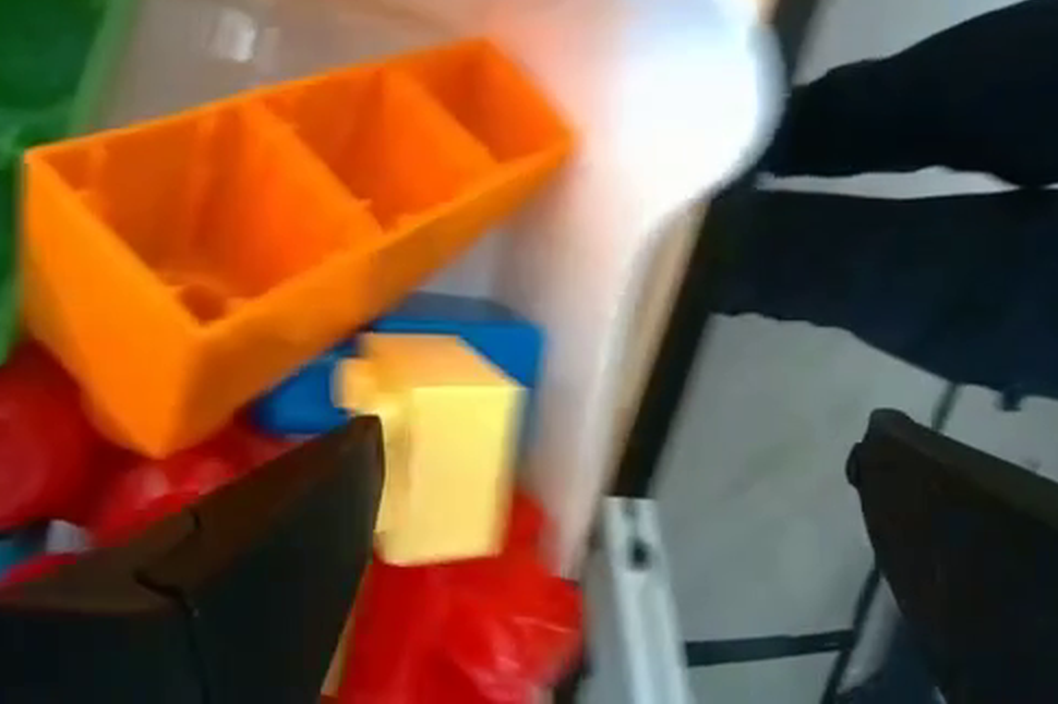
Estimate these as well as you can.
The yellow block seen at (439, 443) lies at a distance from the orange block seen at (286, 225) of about 0.042 metres.
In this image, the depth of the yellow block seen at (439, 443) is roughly 0.116 metres.
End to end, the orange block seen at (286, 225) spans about 0.087 metres.
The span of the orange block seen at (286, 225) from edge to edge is 0.039 metres.
